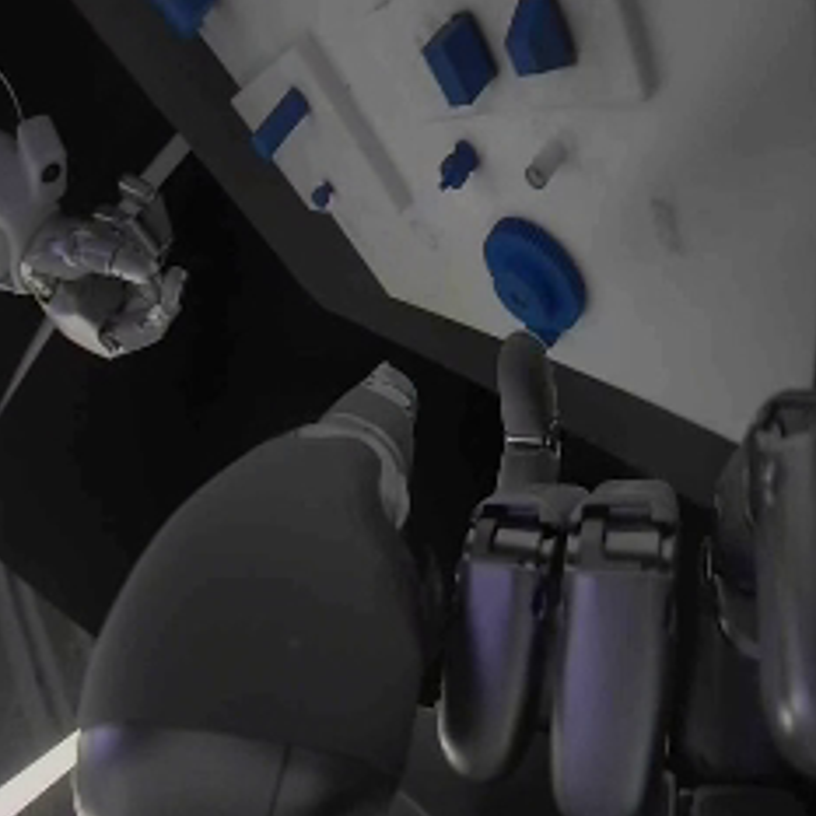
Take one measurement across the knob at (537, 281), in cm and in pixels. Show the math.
Real size ≈ 5.4 cm
Endpoints: (491, 235), (577, 322)
Size in the image = sqrt((577 - 491)^2 + (322 - 235)^2) = 122 px
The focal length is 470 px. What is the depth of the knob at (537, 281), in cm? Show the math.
Distance = focal length * real size / size in the image = 470 * 5.4 / 122 = 20.8 cm
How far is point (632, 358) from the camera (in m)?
0.227
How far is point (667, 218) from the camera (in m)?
0.150
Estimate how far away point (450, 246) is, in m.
0.282
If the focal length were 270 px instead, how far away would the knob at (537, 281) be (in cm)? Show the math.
Distance = focal length * real size / size in the image = 270 * 5.4 / 122 = 12.0 cm
